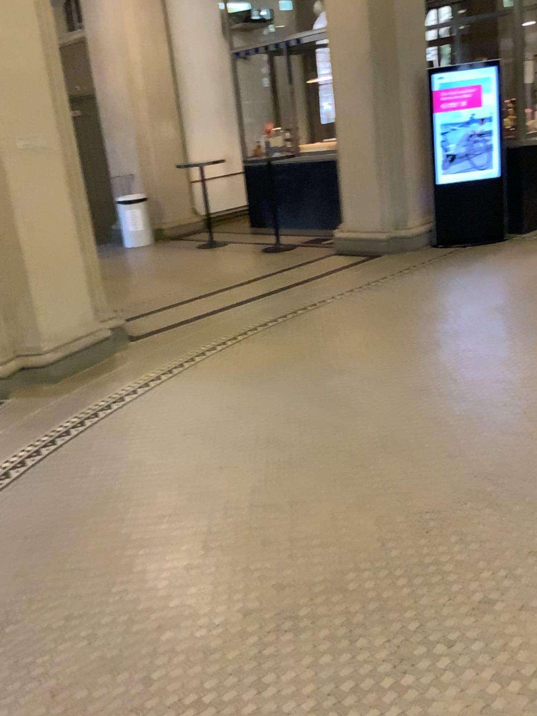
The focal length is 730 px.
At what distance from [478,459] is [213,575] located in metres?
1.31

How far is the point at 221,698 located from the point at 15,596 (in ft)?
3.21

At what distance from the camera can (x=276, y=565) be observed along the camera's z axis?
2.68m

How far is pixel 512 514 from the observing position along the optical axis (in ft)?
9.20

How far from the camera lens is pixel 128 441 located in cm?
388

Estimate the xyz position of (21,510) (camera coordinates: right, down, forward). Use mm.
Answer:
(-1100, 680, 3290)

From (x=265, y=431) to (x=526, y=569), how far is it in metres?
1.61

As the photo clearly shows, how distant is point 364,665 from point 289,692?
234 mm

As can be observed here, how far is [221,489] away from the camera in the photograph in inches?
128

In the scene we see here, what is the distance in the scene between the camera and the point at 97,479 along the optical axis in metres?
3.49

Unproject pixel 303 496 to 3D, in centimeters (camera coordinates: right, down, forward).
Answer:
(15, 58, 312)

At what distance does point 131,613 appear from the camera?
98.8 inches

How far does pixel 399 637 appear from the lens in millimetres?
2255

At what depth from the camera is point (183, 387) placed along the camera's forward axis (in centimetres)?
455

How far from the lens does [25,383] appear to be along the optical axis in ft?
16.1

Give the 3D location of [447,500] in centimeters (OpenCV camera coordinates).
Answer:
(71, 57, 296)

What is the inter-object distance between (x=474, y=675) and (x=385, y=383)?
89.3 inches
